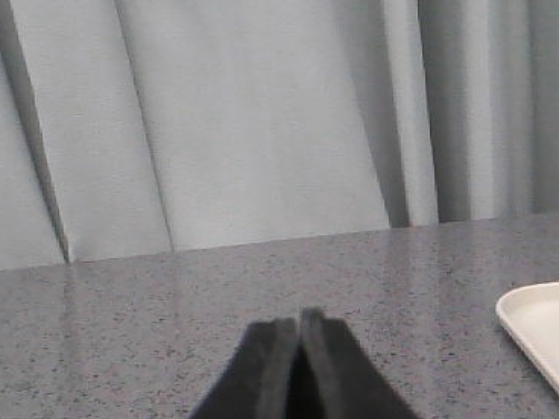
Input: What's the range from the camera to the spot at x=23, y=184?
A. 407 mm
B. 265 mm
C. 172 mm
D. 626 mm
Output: D
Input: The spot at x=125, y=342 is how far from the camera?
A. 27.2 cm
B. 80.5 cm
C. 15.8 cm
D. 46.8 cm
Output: D
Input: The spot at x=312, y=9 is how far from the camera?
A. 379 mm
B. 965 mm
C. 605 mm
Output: C
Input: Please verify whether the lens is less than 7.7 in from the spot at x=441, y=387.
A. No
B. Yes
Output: A
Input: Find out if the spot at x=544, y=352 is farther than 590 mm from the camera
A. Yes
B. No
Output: B
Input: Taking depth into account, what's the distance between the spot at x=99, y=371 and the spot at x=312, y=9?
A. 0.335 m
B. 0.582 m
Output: A
